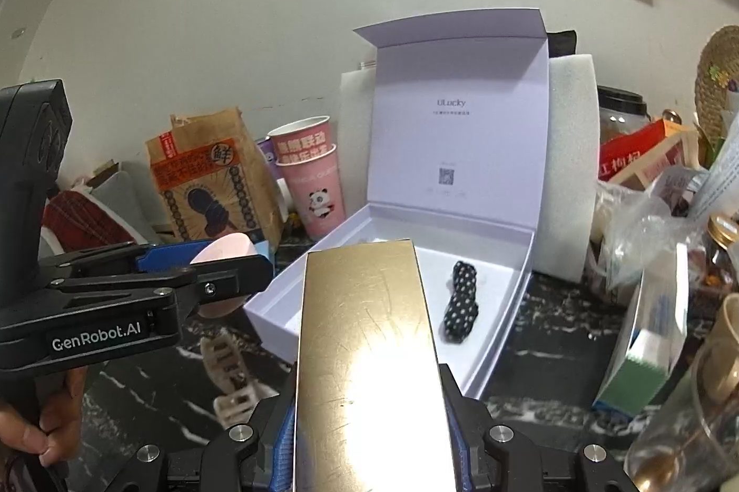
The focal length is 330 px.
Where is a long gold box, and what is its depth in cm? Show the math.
Pixel: (371, 373)
Edges: (297, 386), (439, 373)
Apparent span = √((439 - 297)² + (386 - 373)²) = 143 px
True span ≈ 4.3 cm
Depth = focal length × true span / apparent span = 330 × 4.3 / 143 = 9.9 cm
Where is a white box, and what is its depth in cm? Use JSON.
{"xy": [493, 304], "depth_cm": 32.2}
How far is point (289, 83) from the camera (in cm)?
59.1
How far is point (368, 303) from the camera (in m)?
0.112
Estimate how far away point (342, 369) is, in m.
0.097
